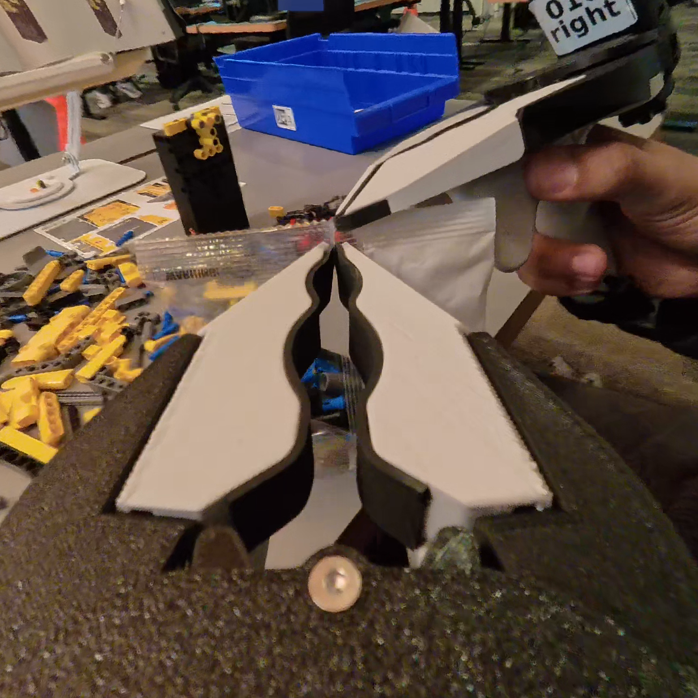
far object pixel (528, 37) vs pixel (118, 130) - pixel (528, 37)
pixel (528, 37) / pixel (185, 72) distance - 11.3 ft
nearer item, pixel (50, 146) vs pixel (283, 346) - pixel (283, 346)
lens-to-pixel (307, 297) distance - 0.3 ft
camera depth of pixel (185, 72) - 12.5 ft
